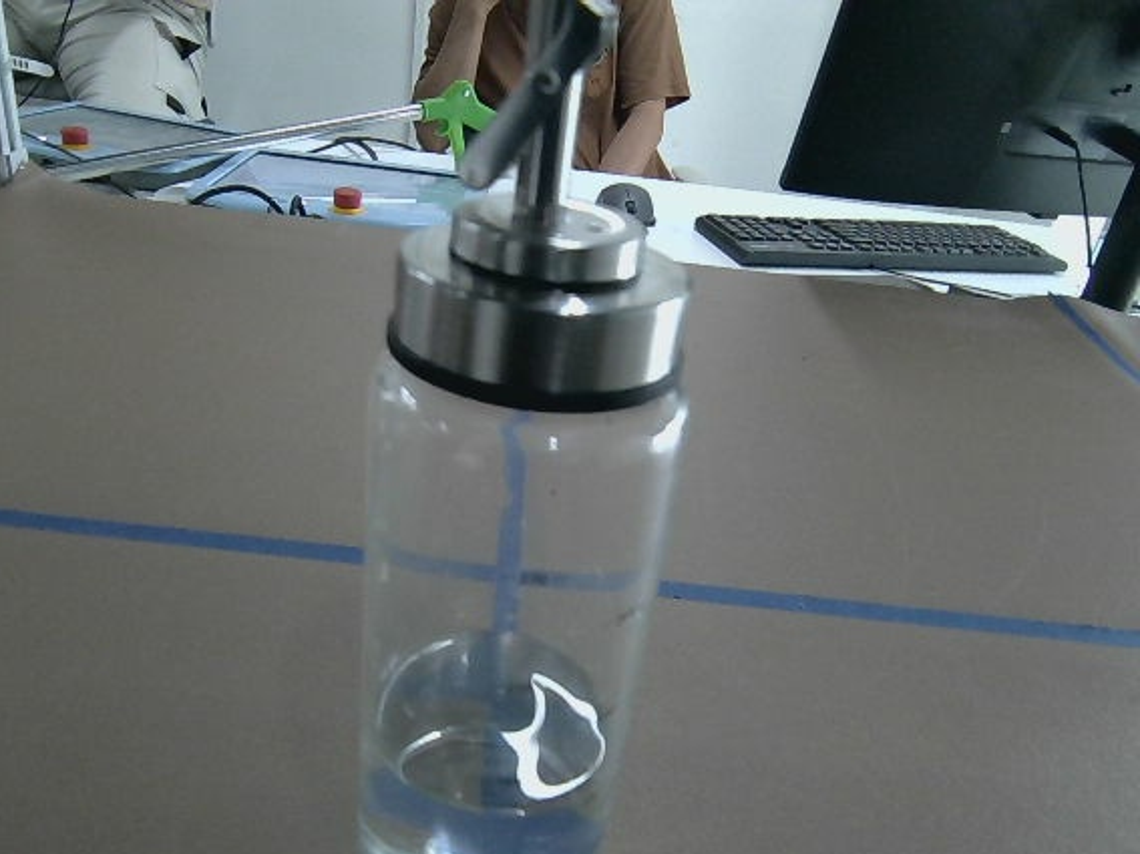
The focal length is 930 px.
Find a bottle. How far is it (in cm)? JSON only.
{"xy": [529, 402], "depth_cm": 14.6}
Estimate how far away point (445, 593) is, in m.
0.17
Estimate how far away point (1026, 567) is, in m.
0.40
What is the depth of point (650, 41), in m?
1.72
